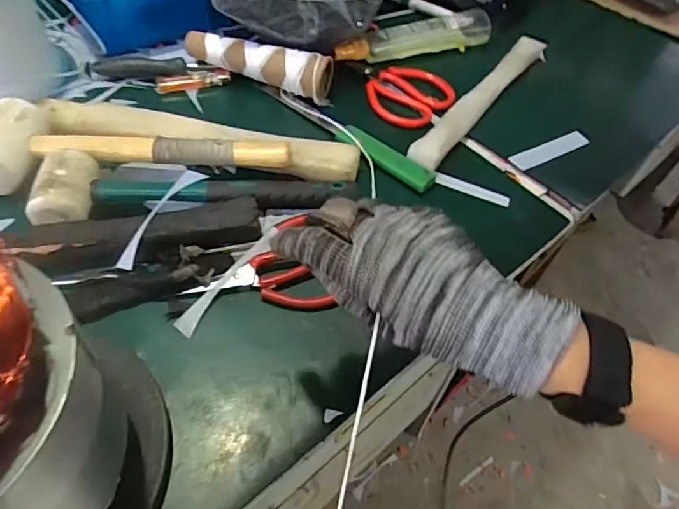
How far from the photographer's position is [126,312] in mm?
410

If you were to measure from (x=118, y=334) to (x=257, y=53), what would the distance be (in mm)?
352

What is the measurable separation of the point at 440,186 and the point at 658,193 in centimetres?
132.6

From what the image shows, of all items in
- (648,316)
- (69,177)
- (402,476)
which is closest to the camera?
(69,177)

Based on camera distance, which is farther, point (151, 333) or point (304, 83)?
point (304, 83)

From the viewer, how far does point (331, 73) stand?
600mm

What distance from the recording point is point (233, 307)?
42.4cm

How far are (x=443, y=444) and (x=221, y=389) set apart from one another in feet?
2.60

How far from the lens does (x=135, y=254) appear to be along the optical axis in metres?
0.42

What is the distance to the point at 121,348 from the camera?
0.39 metres

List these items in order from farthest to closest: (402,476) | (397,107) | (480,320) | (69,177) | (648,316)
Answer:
(648,316), (402,476), (397,107), (69,177), (480,320)

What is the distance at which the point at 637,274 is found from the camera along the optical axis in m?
1.38

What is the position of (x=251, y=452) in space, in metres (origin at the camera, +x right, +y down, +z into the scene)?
(-0.063, 0.141, 0.359)

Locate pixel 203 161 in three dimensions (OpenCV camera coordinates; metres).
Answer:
(-0.128, -0.088, 0.476)

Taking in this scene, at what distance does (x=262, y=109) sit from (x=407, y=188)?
8.04 inches

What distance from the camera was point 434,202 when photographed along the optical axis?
51.9 centimetres

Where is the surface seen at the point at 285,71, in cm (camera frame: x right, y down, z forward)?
(-6.0, -20.5, 56.6)

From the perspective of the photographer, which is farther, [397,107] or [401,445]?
[401,445]

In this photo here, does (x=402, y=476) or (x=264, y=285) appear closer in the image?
(x=264, y=285)

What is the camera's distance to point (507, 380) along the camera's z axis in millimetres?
268

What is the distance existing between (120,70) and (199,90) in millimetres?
99

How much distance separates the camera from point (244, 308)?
1.391 ft

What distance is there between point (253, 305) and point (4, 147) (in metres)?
0.27
